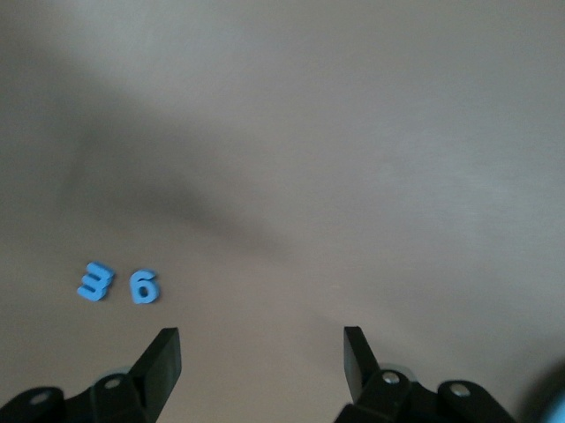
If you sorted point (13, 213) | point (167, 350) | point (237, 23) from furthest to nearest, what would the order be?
point (13, 213) > point (237, 23) > point (167, 350)

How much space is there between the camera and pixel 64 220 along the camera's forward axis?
1.080 feet

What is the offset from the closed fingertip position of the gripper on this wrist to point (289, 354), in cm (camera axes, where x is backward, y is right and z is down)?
(-17.4, 1.6, 8.1)

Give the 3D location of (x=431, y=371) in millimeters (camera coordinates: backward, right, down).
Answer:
(-330, 143, 155)

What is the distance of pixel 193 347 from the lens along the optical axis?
1.128 ft

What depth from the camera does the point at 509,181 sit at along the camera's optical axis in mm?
295

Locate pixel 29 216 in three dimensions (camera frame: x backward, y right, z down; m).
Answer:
(-0.331, -0.249, 0.003)

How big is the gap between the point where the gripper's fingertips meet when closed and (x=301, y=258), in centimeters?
15.9

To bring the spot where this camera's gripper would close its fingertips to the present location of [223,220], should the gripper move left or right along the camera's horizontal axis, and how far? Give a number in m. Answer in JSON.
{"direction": "left", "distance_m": 0.045}

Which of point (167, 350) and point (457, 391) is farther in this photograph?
point (167, 350)

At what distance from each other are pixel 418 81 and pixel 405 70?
1.4 centimetres

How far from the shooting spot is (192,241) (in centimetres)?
32.4

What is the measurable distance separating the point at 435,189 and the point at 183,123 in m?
0.232

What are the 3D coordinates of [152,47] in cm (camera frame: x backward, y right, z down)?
(-29.5, -11.5, -14.5)

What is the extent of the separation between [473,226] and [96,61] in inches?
14.43

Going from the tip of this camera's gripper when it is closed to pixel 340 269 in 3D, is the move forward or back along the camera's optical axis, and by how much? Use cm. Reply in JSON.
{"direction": "forward", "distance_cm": 15.5}

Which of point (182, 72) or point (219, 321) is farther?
point (219, 321)

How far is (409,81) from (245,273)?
0.224 meters

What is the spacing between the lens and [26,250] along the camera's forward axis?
1.108ft

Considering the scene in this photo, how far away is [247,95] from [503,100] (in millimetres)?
217

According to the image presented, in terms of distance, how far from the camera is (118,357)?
352mm

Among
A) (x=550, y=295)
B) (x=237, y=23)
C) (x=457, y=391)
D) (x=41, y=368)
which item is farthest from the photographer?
(x=41, y=368)

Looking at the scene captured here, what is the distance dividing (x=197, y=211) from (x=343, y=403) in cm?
24.1

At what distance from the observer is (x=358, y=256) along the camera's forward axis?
0.315m

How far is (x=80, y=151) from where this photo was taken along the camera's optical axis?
1.037ft

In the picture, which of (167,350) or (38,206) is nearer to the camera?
(167,350)

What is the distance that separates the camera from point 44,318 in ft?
1.148
